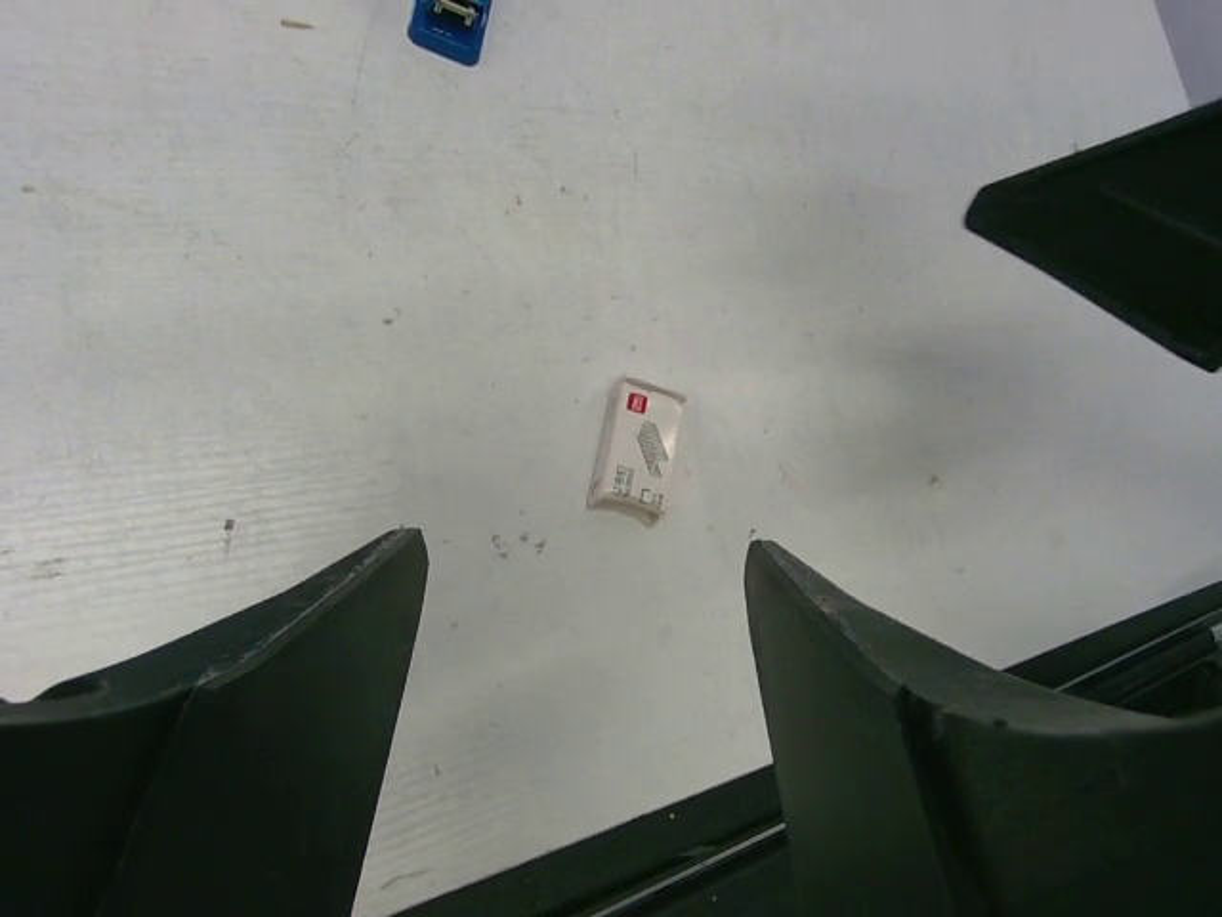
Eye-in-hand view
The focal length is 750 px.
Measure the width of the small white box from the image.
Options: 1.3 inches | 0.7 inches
1.3 inches
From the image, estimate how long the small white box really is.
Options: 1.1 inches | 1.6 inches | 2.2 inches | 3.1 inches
2.2 inches
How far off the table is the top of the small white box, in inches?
0.6 inches
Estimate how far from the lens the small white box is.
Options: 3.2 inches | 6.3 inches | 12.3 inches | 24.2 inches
12.3 inches
